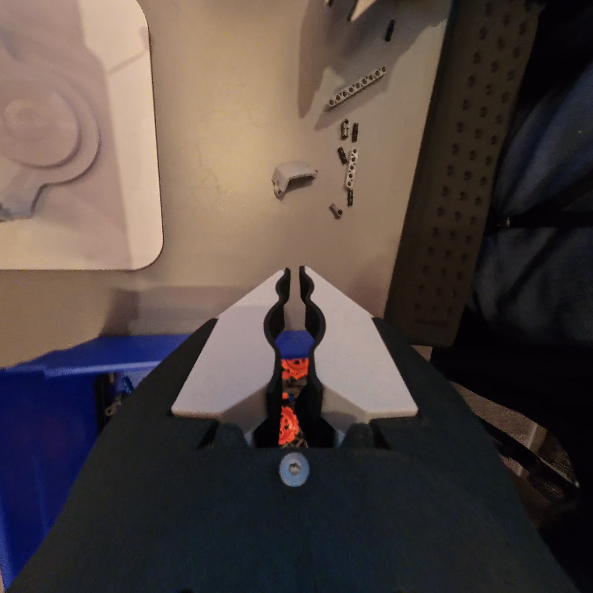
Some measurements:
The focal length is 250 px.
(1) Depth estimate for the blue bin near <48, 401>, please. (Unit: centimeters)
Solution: 18.4 centimeters
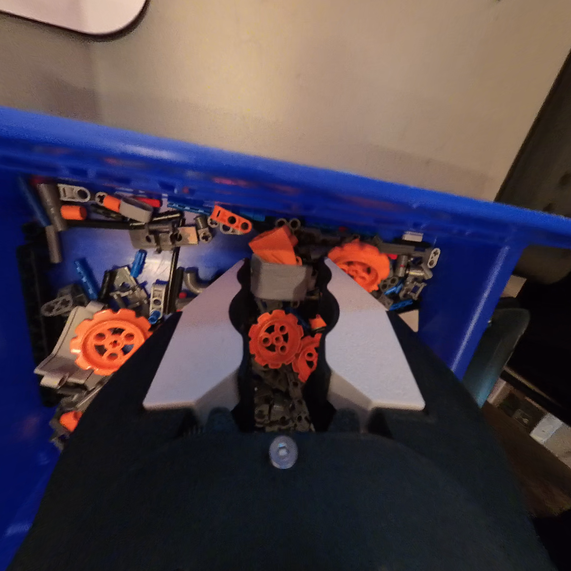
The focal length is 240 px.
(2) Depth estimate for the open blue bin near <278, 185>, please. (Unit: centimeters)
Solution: 6.3 centimeters
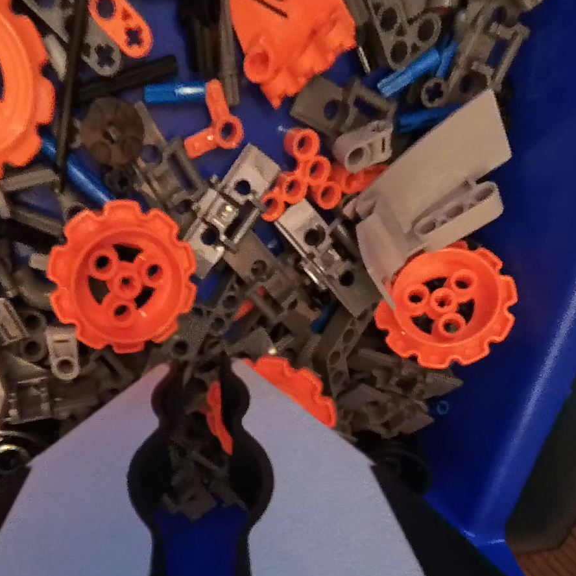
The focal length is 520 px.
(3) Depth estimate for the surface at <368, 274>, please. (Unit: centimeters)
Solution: 17.0 centimeters
